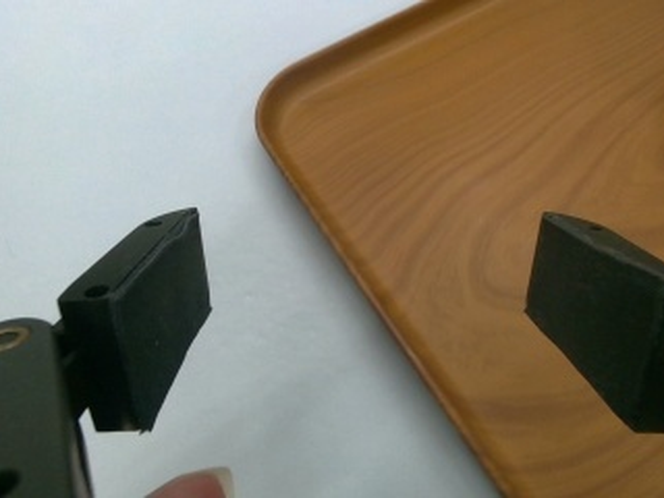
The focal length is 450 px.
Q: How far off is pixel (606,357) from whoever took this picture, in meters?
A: 0.083 meters
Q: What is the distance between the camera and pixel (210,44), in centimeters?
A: 23.4 centimeters
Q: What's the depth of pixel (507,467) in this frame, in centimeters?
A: 13.1 centimeters
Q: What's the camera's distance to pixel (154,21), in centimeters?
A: 24.7 centimeters
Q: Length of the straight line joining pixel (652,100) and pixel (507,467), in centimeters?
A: 16.1 centimeters
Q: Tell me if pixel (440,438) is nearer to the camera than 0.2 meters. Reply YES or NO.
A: YES
